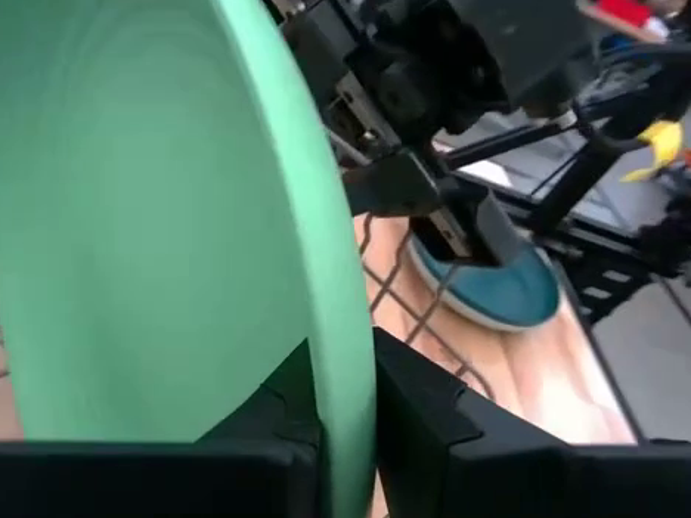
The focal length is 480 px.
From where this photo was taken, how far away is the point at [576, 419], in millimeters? 505mm
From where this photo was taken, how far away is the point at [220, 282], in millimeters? 133mm
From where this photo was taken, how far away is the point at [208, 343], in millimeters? 141mm
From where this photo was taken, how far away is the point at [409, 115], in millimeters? 201mm
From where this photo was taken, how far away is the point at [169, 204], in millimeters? 142mm
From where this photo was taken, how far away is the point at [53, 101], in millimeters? 162mm
